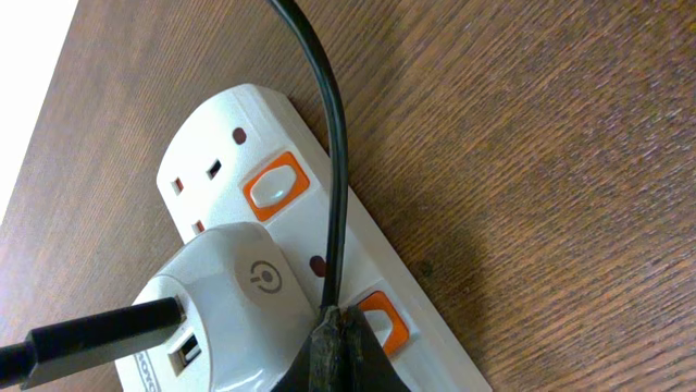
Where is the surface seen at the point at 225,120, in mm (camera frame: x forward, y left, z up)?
(132, 45, 28)

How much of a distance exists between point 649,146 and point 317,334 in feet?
0.301

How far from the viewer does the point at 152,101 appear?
0.211 m

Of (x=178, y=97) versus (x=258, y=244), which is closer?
(x=258, y=244)

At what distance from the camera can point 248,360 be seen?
8.1cm

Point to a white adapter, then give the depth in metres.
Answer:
[224,299], 0.084 metres

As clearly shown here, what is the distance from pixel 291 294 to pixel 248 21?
0.132 m

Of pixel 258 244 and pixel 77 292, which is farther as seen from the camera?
pixel 77 292

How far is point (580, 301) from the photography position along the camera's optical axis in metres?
0.094

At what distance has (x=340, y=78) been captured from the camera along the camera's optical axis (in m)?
0.136

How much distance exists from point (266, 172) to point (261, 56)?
2.68 inches

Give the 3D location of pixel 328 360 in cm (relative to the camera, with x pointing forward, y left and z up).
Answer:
(6.6, 0.3, -3.1)

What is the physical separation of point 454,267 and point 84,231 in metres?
0.278

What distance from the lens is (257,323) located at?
3.24 inches

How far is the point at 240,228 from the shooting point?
0.325ft

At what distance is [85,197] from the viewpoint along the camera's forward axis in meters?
0.263

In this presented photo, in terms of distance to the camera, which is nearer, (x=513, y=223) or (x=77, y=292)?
(x=513, y=223)

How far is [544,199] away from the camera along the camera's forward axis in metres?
0.098
